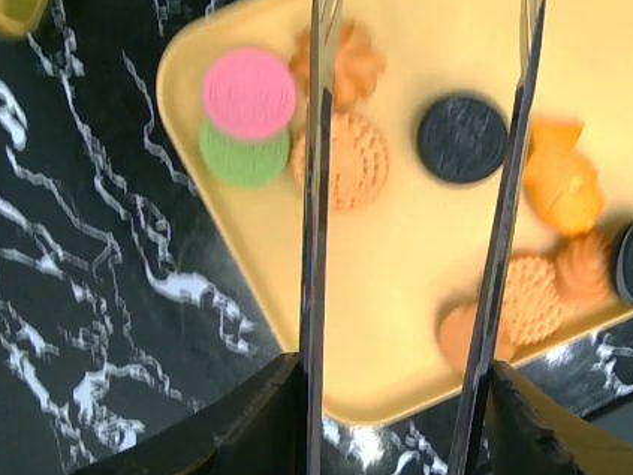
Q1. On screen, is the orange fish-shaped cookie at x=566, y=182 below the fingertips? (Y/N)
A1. N.

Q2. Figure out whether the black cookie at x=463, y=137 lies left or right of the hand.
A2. The answer is right.

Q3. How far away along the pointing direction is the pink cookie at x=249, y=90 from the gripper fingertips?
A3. Approx. 16.6cm.

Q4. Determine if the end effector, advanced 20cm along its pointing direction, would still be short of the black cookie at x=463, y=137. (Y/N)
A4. N.

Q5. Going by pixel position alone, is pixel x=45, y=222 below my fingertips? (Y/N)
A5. N.

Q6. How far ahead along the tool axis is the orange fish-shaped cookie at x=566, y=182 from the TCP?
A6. Estimated 15.0cm.

